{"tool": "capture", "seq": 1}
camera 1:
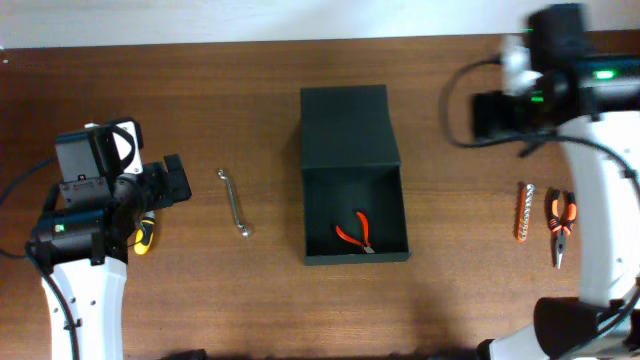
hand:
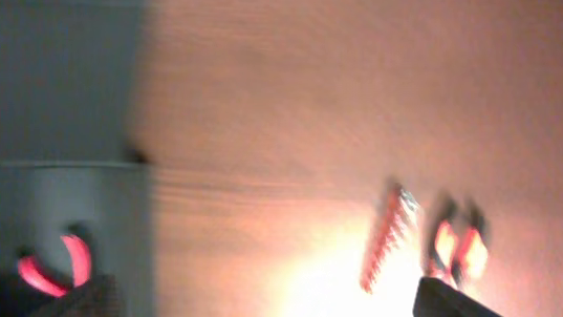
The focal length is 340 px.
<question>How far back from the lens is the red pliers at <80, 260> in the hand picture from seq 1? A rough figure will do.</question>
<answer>about 35 cm</answer>
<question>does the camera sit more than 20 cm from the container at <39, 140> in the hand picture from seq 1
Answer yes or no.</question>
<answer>yes</answer>
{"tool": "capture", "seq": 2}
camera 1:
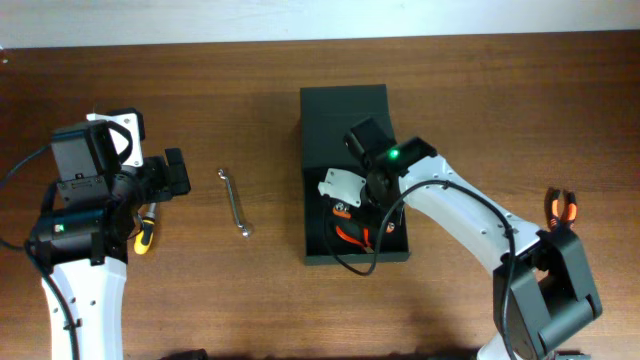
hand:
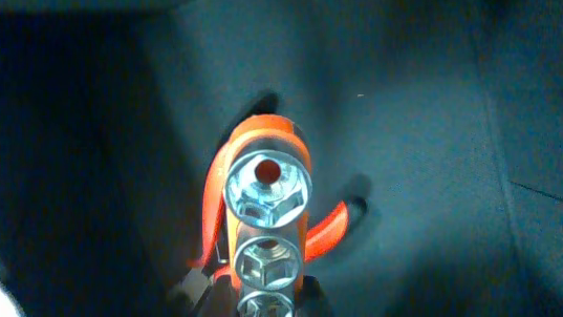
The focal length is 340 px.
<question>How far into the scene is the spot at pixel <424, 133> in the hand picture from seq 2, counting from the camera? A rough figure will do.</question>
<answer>about 16 cm</answer>
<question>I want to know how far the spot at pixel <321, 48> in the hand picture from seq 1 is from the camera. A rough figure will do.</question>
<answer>about 37 cm</answer>
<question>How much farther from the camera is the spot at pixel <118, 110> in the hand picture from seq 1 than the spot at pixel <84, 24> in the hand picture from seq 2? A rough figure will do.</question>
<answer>16 cm</answer>
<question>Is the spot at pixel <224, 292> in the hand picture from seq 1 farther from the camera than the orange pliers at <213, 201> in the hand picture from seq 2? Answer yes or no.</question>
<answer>yes</answer>
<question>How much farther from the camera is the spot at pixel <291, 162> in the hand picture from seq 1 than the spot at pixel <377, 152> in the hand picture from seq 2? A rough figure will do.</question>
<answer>21 cm</answer>
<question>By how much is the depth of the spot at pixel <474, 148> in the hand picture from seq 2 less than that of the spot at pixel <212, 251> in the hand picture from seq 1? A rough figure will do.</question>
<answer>21 cm</answer>
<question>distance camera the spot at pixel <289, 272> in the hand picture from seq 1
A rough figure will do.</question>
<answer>about 38 cm</answer>
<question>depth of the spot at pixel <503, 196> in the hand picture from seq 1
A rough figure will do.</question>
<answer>about 39 cm</answer>
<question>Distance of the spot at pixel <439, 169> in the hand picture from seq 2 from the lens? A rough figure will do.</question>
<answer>about 16 cm</answer>
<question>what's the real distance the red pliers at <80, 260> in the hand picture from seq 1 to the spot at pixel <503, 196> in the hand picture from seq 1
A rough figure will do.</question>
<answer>about 47 cm</answer>
